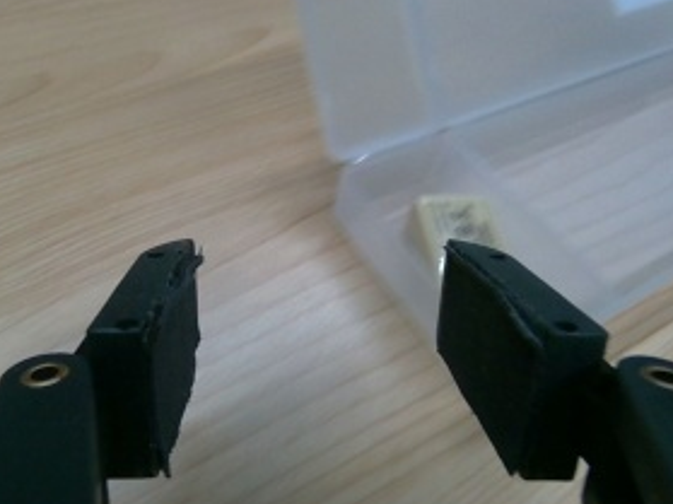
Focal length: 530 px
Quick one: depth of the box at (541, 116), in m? 0.209
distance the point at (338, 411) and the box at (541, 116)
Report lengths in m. 0.142
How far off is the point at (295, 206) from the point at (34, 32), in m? 0.130
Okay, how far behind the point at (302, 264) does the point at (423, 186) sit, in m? 0.027
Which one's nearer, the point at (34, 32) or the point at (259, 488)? point at (259, 488)
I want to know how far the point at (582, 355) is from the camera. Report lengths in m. 0.073
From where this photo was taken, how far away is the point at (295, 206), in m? 0.165
